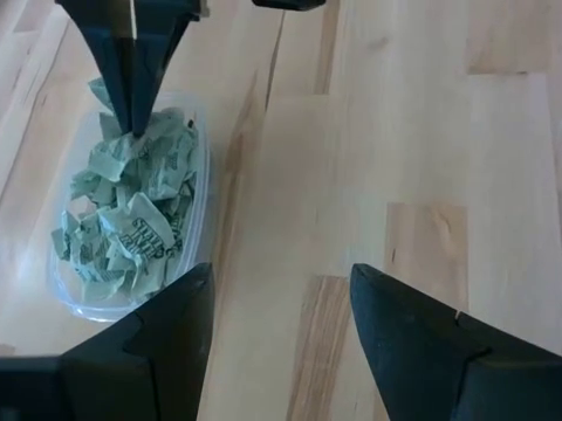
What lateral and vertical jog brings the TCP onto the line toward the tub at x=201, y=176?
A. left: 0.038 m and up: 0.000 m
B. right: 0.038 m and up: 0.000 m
A.

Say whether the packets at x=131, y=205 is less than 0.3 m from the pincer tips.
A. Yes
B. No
A.

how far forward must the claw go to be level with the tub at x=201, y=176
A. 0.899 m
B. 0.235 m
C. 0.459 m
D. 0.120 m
D.

